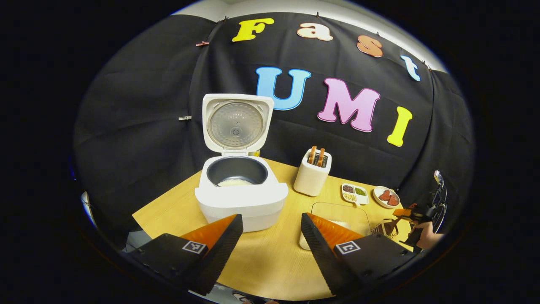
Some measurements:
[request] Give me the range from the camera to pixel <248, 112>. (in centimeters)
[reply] 43.5
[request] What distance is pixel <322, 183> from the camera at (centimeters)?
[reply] 51.8
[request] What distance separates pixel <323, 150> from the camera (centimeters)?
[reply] 53.5
